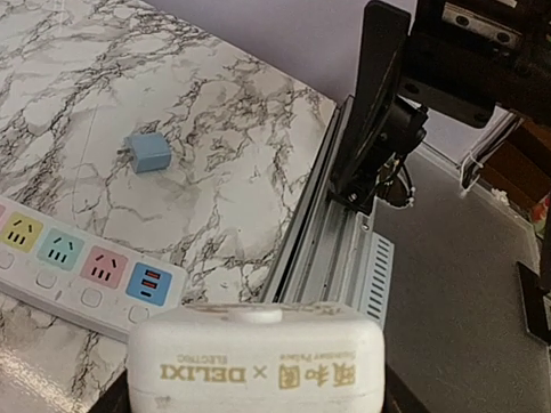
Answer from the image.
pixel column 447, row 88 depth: 17 centimeters.
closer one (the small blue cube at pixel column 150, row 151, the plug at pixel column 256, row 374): The plug.
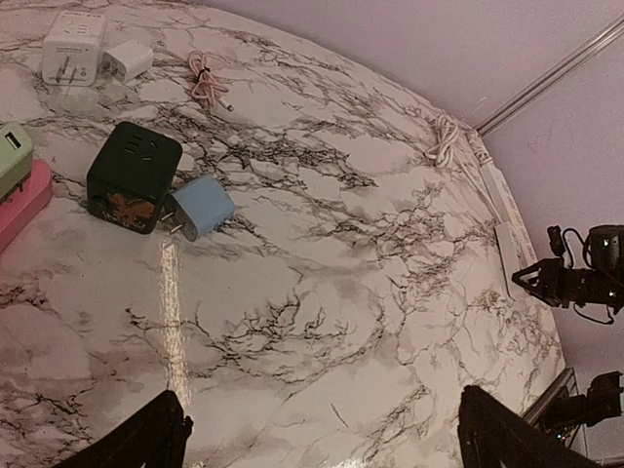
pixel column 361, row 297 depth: 33 centimeters.
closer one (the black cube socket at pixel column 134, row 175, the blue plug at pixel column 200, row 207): The black cube socket.
